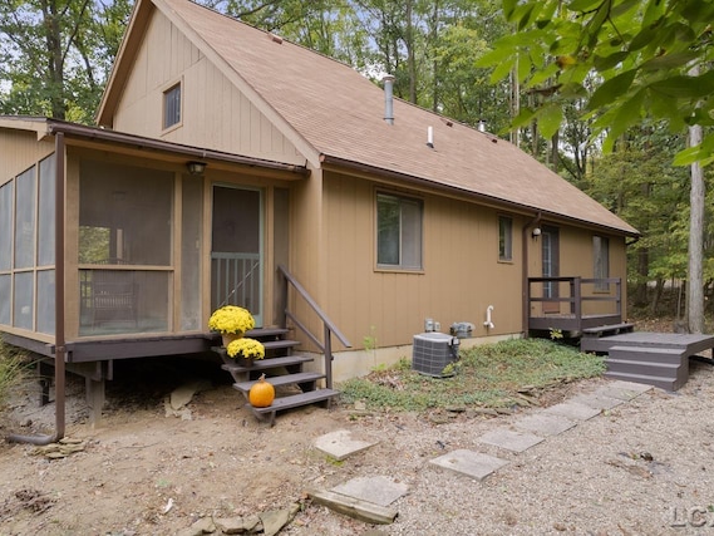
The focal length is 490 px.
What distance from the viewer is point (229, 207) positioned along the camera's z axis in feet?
20.8

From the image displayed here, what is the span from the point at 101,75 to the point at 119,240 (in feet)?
50.5

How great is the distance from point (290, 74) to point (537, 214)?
5.55 meters

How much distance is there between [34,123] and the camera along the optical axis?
494cm

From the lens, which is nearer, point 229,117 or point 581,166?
point 229,117

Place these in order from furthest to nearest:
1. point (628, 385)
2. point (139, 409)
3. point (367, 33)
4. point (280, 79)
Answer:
point (367, 33), point (280, 79), point (628, 385), point (139, 409)

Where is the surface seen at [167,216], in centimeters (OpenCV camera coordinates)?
(-221, -60, 569)

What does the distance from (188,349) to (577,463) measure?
4153 millimetres

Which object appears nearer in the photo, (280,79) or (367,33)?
(280,79)

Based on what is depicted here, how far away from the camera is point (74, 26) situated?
1593 centimetres

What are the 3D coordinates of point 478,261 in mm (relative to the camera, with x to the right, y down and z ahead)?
(2224, -114, 8948)

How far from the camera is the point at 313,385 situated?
576cm

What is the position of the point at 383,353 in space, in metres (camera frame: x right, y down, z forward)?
(0.38, 1.24, 7.10)

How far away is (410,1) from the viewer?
22645 millimetres

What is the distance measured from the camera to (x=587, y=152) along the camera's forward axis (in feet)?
83.2

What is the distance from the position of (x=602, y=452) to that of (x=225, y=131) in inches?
267

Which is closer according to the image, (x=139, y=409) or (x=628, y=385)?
(x=139, y=409)

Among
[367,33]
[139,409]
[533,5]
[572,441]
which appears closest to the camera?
[533,5]

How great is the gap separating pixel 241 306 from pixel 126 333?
1.47m

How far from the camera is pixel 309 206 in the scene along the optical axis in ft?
21.2

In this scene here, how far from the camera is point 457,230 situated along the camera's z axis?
851 cm

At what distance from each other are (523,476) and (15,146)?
720cm

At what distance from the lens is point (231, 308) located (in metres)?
5.65
